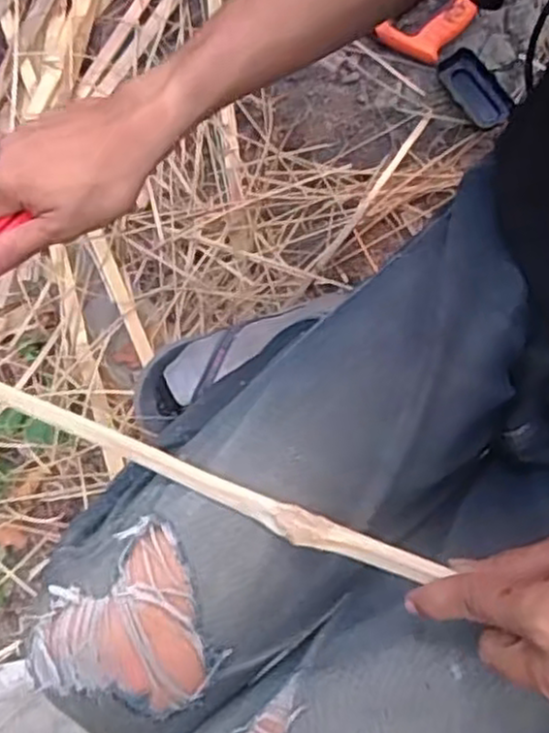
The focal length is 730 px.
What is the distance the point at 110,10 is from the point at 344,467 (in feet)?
2.42

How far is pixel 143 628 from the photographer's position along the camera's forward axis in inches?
15.17

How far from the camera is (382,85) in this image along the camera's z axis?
85.1 cm

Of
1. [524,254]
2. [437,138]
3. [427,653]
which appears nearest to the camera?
[427,653]

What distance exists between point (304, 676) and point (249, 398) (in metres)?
0.15

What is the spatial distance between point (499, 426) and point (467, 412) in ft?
0.19

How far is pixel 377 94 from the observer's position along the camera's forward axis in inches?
33.55

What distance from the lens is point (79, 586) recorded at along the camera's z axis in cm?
41.1

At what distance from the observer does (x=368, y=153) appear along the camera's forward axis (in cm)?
85.3

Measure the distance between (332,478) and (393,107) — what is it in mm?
583

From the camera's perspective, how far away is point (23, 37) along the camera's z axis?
2.797ft

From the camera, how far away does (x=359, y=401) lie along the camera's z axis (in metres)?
0.43

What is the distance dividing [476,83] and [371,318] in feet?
1.69

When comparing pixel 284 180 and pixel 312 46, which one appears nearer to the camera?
pixel 312 46

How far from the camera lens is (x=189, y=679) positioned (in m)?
0.39

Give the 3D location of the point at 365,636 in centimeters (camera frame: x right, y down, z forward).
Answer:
(5.0, 14.4, 41.4)

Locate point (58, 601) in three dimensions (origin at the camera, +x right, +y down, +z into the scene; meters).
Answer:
(-0.113, 0.122, 0.410)

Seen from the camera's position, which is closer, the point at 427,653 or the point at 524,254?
the point at 427,653

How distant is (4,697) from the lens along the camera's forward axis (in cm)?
83.9

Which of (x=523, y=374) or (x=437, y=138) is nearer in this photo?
(x=523, y=374)

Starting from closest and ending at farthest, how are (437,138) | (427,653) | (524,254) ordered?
(427,653) < (524,254) < (437,138)

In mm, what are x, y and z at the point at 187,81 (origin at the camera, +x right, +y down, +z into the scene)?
(-54, -177, 439)

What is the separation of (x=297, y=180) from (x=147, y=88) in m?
0.42
